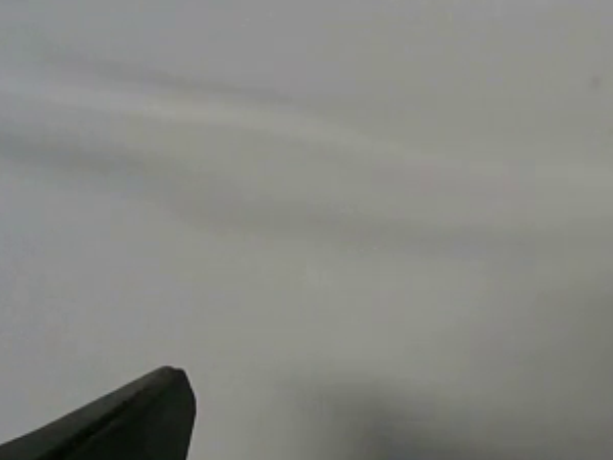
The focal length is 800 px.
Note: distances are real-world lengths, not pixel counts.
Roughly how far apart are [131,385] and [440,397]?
0.083 m

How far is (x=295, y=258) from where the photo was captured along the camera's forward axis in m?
0.208

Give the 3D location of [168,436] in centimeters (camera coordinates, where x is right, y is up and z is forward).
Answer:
(-2.4, -3.6, 14.2)

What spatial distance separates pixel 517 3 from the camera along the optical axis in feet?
0.614

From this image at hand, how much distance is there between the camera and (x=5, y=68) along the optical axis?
245 mm

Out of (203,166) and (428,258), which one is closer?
(428,258)

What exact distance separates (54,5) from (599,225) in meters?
0.160

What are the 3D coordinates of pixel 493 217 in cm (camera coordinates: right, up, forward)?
(4.4, 0.3, 18.7)

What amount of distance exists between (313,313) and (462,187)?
0.163ft

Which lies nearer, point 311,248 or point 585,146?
point 585,146

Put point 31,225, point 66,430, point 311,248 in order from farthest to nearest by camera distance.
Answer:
point 31,225
point 311,248
point 66,430

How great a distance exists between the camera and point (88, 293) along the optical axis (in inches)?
9.13

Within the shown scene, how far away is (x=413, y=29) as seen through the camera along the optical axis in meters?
0.197

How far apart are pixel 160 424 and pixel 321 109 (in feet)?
0.318

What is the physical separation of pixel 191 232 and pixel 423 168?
0.214ft

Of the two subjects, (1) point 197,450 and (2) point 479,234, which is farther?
(1) point 197,450

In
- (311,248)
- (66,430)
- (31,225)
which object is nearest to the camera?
(66,430)

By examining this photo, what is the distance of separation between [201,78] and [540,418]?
0.403 ft

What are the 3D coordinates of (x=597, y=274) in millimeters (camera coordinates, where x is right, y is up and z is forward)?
(67, -10, 177)

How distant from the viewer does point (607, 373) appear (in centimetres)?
17.5

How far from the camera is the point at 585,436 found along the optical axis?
176 mm

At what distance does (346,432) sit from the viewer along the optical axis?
20.0 centimetres

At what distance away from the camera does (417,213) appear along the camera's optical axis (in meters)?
0.195
